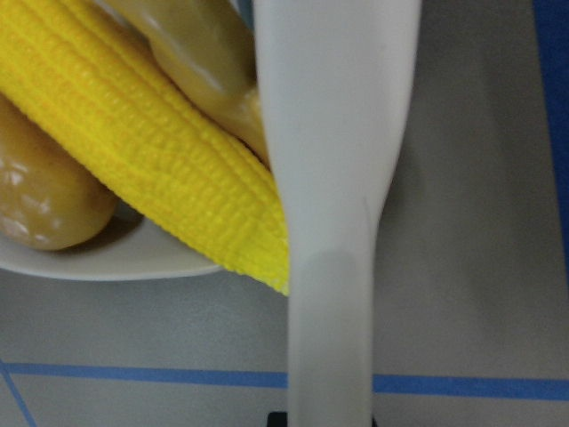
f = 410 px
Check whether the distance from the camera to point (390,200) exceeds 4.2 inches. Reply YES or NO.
YES
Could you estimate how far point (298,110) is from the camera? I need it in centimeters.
10
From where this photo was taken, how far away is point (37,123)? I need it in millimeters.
146
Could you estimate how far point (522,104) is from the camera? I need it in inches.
5
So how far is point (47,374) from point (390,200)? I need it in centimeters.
29
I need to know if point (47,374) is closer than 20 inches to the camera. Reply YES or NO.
YES
